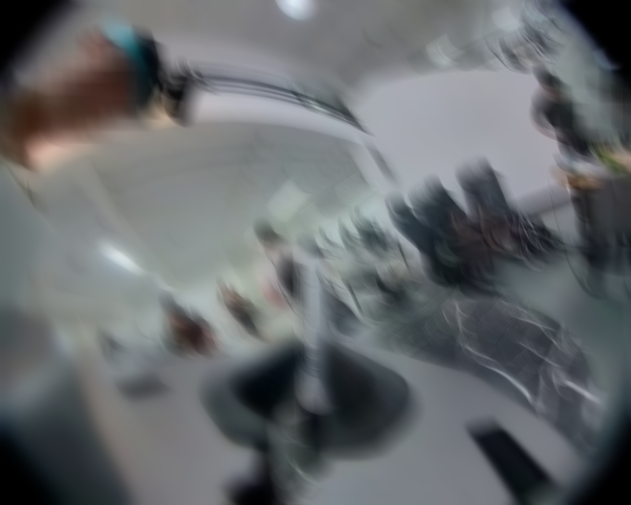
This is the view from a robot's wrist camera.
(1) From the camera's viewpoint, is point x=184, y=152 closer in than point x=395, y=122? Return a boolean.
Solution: true
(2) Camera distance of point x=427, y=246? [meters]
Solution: Looking through the camera, point x=427, y=246 is about 1.21 m away.
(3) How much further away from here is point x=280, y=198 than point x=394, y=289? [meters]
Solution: The distance from the camera to point x=280, y=198 minus the distance to point x=394, y=289 comes out to 1.77 m.
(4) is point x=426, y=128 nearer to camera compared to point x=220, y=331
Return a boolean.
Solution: true
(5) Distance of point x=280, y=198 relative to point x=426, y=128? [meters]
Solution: distance from point x=426, y=128 to point x=280, y=198 is roughly 3.63 m
